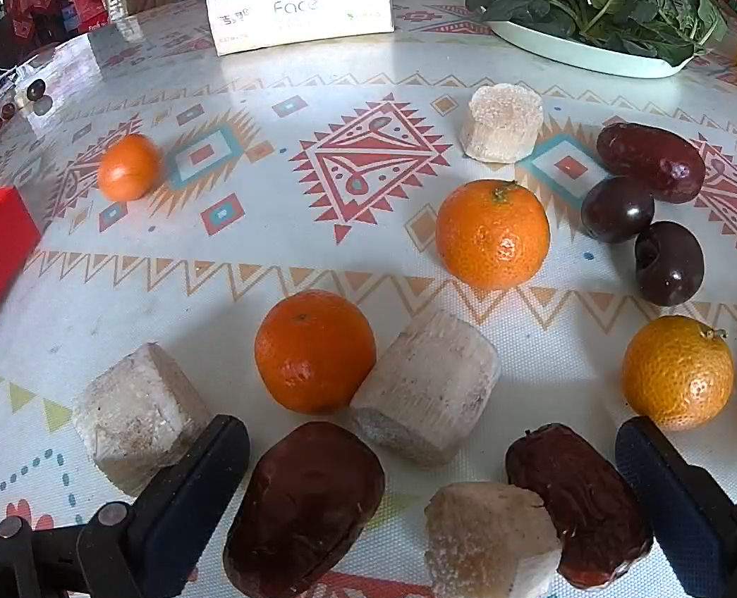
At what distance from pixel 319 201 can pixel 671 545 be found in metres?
0.17

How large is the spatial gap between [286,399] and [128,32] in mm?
602

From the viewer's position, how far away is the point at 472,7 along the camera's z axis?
0.893 ft

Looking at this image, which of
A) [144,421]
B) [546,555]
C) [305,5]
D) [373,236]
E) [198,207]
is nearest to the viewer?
[546,555]

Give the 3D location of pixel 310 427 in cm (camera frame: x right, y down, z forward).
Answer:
(-1.4, 2.9, 9.5)

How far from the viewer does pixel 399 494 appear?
106mm

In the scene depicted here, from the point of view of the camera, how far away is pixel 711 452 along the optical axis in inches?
3.72

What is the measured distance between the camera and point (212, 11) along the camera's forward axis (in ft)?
0.84

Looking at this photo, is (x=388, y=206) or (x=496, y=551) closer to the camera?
(x=496, y=551)

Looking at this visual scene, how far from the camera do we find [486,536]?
7.2 cm

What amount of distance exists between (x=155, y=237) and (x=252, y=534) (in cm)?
14.1

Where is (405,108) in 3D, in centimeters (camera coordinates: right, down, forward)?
(1.7, -10.0, 21.2)

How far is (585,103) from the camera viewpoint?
0.678 feet

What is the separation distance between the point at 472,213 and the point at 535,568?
0.10 m

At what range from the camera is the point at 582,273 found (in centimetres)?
13.9

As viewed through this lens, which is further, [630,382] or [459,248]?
[459,248]

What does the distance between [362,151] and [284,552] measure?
0.17 meters

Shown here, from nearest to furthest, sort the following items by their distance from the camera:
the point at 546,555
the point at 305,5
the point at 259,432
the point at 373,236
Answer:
the point at 546,555 < the point at 259,432 < the point at 373,236 < the point at 305,5

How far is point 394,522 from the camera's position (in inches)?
4.01

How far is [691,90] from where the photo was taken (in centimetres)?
21.9

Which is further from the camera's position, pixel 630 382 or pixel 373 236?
pixel 373 236

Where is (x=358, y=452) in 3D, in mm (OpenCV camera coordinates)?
(-3, 34, 93)

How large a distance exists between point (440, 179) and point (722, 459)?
0.495 feet
